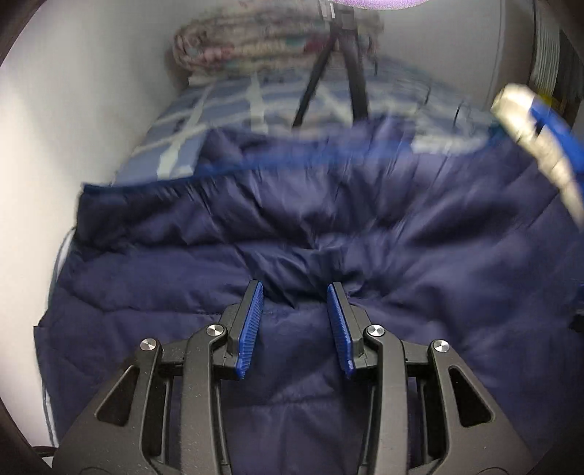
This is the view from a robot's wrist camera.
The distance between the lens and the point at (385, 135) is 17.8 cm.
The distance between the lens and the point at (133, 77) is 35.3 cm.
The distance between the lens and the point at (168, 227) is 15.6 cm.
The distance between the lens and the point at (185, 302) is 12.5 cm.
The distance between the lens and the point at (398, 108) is 36.1 cm.
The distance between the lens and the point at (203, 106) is 44.2 cm.
